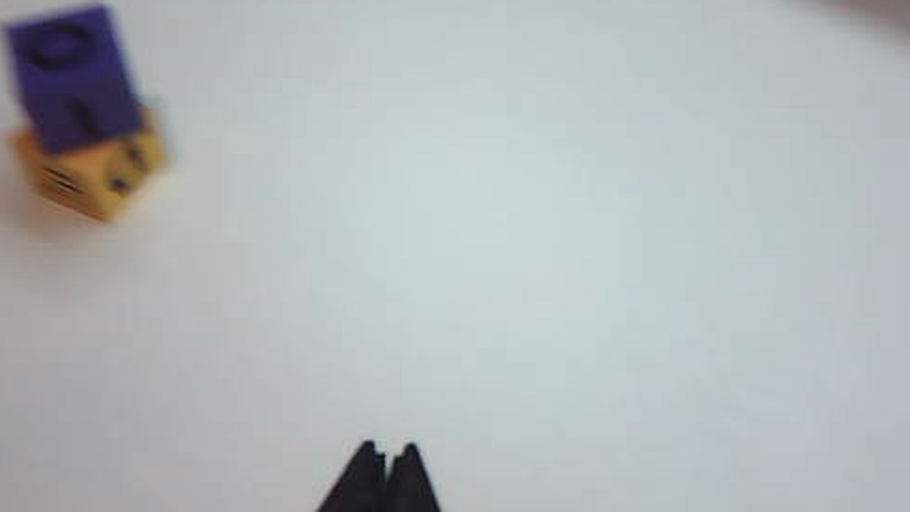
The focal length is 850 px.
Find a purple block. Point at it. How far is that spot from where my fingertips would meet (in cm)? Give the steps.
Where the fingertips would meet: pixel (392, 481), depth ≈ 9.6 cm
Purple block: pixel (70, 70), depth ≈ 41.2 cm
Forward = object depth - fingertip depth = 41.2 - 9.6 = 31.6 cm
Right of the fingertips ≈ -18.5 cm
Down from the fingertips ≈ -7.6 cm
Total distance = sqrt(forward^2 + right^2 + down^2) = sqrt(31.6^2 + (-18.5)^2 + (-7.6)^2) = 37.4 cm
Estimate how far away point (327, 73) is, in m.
0.556
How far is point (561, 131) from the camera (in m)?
0.545
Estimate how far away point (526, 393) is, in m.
0.440
